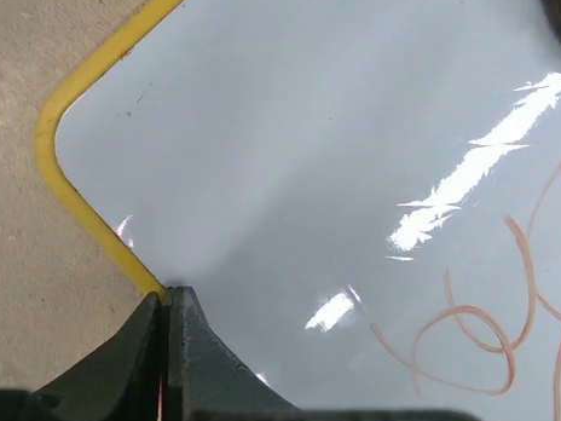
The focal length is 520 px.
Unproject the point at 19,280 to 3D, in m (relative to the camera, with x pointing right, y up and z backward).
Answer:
(-0.079, -0.021, -0.147)

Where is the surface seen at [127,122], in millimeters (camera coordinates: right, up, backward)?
(-42, 24, -139)

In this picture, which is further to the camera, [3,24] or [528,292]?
[528,292]

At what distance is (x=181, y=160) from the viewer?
0.14 meters

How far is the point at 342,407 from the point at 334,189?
0.225 feet

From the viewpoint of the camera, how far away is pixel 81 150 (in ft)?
0.46

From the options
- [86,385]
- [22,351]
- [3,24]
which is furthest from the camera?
[22,351]

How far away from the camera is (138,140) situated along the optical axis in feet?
0.46

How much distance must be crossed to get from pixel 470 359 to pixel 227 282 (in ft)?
0.25

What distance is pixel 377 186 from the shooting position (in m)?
0.15

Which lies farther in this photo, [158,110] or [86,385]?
[158,110]

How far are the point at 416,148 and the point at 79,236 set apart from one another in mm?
98

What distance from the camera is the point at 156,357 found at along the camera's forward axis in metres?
0.10

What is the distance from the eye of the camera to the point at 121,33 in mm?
134

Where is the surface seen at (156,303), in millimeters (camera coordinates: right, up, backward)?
(-31, -23, -127)

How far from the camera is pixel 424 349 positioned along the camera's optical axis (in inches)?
6.41

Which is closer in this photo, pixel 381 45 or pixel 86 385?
pixel 86 385

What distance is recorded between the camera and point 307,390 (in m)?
0.16

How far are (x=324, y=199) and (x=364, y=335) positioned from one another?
44 millimetres

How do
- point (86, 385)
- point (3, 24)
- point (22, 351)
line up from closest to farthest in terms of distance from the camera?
point (86, 385) < point (3, 24) < point (22, 351)

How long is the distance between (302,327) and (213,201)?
1.83 inches

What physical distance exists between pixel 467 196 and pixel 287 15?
0.07 metres

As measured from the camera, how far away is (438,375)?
165 millimetres
